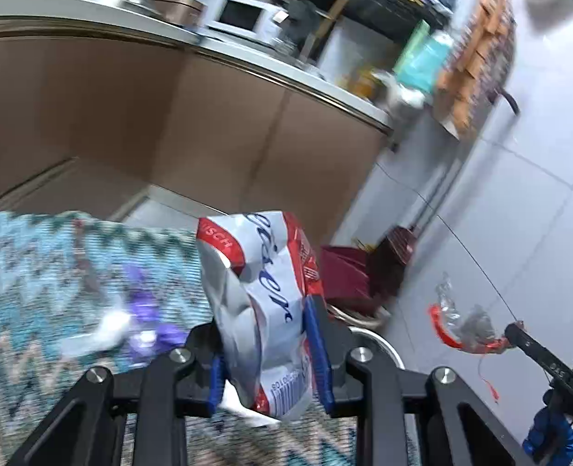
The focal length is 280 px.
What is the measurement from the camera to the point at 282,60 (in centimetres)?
134.1

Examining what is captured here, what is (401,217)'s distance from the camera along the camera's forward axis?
1.06 meters

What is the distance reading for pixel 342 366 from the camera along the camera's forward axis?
7.5cm

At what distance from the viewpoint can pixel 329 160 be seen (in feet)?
3.75

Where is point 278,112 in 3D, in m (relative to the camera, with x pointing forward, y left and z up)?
(1.051, 0.027, 0.478)

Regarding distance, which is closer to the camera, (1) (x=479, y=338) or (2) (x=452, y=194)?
(1) (x=479, y=338)

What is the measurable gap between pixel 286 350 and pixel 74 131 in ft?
2.34

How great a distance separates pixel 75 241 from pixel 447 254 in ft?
2.87

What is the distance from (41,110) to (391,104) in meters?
1.07

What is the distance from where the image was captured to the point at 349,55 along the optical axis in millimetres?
1358

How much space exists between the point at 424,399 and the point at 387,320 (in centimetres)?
92.2

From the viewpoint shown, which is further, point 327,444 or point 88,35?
point 88,35

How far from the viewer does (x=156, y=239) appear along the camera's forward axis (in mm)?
400

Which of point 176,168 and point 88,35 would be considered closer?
point 88,35

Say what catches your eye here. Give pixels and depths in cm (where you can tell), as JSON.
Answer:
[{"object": "crumpled red-and-white snack bag", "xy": [264, 300], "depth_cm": 9.5}, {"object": "zigzag rug", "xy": [22, 332]}]

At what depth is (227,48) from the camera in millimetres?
922

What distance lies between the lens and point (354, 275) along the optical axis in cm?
89.2

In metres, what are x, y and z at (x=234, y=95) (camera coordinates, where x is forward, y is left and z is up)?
(1.021, 0.204, 0.547)
